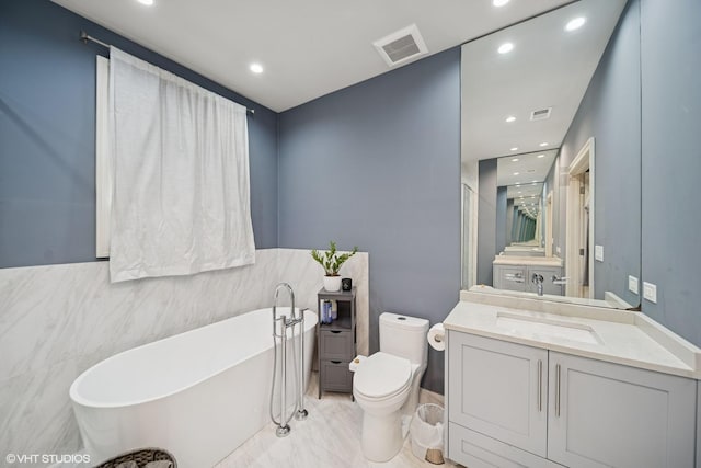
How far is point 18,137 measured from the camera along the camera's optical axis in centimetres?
146

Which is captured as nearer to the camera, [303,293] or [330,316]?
[330,316]

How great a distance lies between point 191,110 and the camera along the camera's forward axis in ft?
7.11

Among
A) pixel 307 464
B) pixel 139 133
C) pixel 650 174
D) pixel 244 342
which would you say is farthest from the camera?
pixel 244 342

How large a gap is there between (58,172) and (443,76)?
2698 millimetres

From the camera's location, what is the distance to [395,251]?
2254 mm

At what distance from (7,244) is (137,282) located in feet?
2.09

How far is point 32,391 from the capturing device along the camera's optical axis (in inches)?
57.6

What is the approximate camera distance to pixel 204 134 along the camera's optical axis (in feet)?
7.41

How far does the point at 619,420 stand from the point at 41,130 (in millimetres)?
3295

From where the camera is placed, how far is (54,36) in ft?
5.13

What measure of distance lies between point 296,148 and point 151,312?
202cm

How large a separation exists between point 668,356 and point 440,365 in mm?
1296

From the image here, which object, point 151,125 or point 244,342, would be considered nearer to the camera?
point 151,125

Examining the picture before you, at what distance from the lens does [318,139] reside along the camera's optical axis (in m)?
2.72

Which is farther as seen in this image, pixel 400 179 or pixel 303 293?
pixel 303 293

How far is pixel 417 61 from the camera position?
2.13 meters

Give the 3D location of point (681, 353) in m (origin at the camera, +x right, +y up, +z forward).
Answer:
(1.29, -0.47, 1.01)

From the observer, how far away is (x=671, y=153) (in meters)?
1.12

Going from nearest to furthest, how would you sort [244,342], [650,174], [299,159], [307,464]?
[650,174] < [307,464] < [244,342] < [299,159]

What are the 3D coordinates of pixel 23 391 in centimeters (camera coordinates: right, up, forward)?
(-182, -88, 144)

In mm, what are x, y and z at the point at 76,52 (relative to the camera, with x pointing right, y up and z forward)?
(-1746, 1157, 1640)

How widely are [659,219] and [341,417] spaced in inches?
87.7
